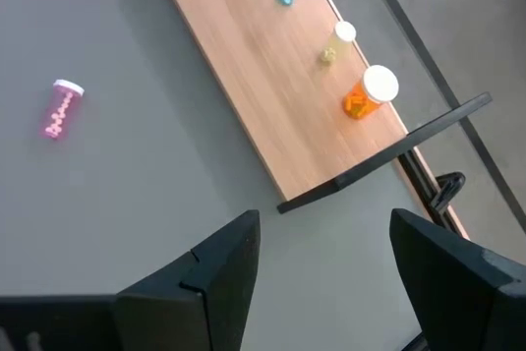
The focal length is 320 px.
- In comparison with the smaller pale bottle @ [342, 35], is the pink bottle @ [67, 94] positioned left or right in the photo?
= left
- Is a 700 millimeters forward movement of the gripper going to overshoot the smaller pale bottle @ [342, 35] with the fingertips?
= Yep.
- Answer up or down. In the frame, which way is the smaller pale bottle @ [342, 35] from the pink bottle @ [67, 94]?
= up
